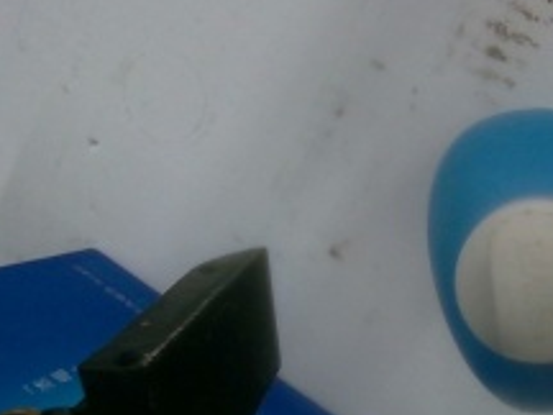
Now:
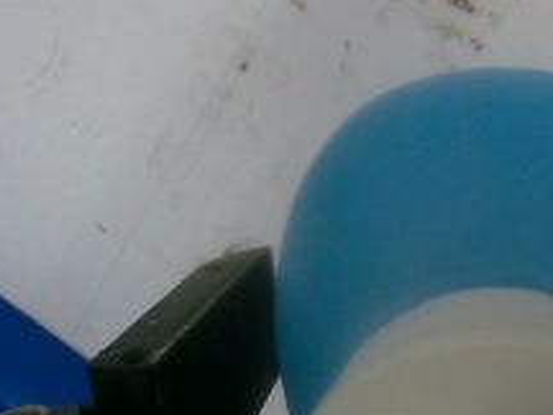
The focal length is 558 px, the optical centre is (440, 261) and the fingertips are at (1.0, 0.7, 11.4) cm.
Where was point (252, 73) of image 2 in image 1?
[345, 117]
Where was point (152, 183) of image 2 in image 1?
[274, 202]
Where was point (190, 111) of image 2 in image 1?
[300, 148]
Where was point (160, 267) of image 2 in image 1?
[281, 266]
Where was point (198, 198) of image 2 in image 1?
[308, 212]
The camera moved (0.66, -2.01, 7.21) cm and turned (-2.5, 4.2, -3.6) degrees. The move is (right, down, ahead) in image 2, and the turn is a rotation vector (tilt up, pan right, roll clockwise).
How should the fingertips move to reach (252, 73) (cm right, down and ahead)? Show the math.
Match in image 1: (345, 117)
Lens distortion: small
Corrected for the turn = (345, 117) rotated by (2.5, -4.2, 3.6) degrees = (311, 81)
Shift in x = 311 - 252 = 59 px
Pixels from centre = 311 - 440 = -129 px
Depth = (focal length * move right - pixels from centre * move ahead) / shift = (558 * 0.66 - (-129) * 7.21) / 59 = (368.28 - (-930.09)) / 59 = 1298.37 / 59 = 22.0 cm
Right of the camera = (x - centre x) * depth / focal length = (252 - 440) * 22.0 / 558 = -7.4 cm
Down from the camera = (y - centre y) * depth / focal length = (73 - 261) * 22.0 / 558 = -7.4 cm
From the fingertips = (right, down, depth) - fingertips = (-7.4, -7.4, 22.0) - (1.0, 0.7, 11.4) = (-8.4, -8.1, 10.6) cm
Is that point where the fingertips would close? no
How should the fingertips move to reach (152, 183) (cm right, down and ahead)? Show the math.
Match in image 1: (274, 202)
Lens distortion: small
Corrected for the turn = (274, 202) rotated by (2.5, -4.2, 3.6) degrees = (232, 163)
Shift in x = 232 - 152 = 80 px
Pixels from centre = 232 - 440 = -208 px
Depth = (focal length * move right - pixels from centre * move ahead) / shift = (558 * 0.66 - (-208) * 7.21) / 80 = (368.28 - (-1499.68)) / 80 = 1867.96 / 80 = 23.3 cm
Right of the camera = (x - centre x) * depth / focal length = (152 - 440) * 23.3 / 558 = -12.0 cm
Down from the camera = (y - centre y) * depth / focal length = (183 - 261) * 23.3 / 558 = -3.3 cm
From the fingertips = (right, down, depth) - fingertips = (-12.0, -3.3, 23.3) - (1.0, 0.7, 11.4) = (-13.0, -4.0, 11.9) cm
Is that point where the fingertips would close? no
